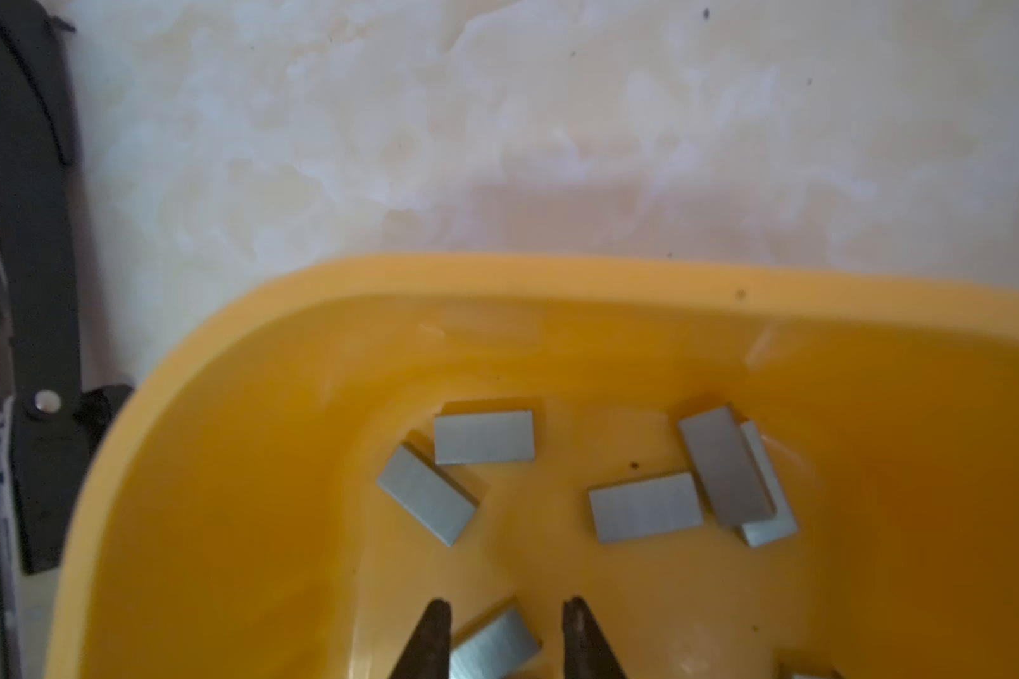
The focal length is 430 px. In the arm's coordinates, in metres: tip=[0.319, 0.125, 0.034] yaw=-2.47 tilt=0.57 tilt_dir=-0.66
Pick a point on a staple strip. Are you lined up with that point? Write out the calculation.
Staple strip: pixel (492, 647)
Going straight down, the gripper lands at: (511, 586)
Gap right in the picture ≈ -0.004 m
Gap up in the picture ≈ -0.013 m
Picture right, in the arm's axes = (cos(yaw), sin(yaw)) = (cos(-2.47), sin(-2.47)) = (-0.783, -0.622)
Picture up, in the arm's axes = (-sin(yaw), cos(yaw)) = (0.622, -0.783)
Move = gap right × picture right + gap up × picture up = -0.004 × (-0.783, -0.622) + (-0.013) × (0.622, -0.783) = (-0.005, 0.013) m
New position = tip + move = (0.319, 0.125) + (-0.005, 0.013) = (0.314, 0.138) m
Distance to move = √((-0.005)² + 0.013²) = 0.014 m
Lined up (within 0.02 m)? 0.014 < 0.02, so yes
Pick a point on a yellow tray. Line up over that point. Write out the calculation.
Yellow tray: pixel (492, 276)
Going straight down, the gripper lands at: (511, 586)
Gap right in the picture ≈ 0.006 m (as if seen from straight overhead; perspective puts the point's pixel left of the landing spot)
Gap up in the picture ≈ 0.060 m
Picture right, in the arm's axes = (cos(yaw), sin(yaw)) = (cos(-2.47), sin(-2.47)) = (-0.783, -0.622)
Picture up, in the arm's axes = (-sin(yaw), cos(yaw)) = (0.622, -0.783)
Move = gap right × picture right + gap up × picture up = 0.006 × (-0.783, -0.622) + 0.060 × (0.622, -0.783) = (0.033, -0.051) m
New position = tip + move = (0.319, 0.125) + (0.033, -0.051) = (0.352, 0.074) m
Distance to move = √(0.033² + (-0.051)²) = 0.061 m
Lined up already (within 0.02 m)? 0.061 ≥ 0.02, so no
